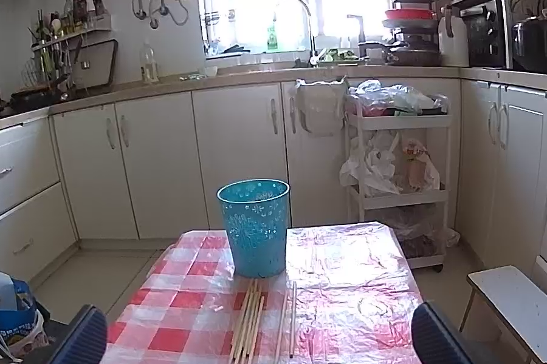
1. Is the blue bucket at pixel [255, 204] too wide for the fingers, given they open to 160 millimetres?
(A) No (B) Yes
A
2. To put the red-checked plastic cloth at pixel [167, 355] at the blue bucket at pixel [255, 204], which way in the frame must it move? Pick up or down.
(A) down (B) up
B
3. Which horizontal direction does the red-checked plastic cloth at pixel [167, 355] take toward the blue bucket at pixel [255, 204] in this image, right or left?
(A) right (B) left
A
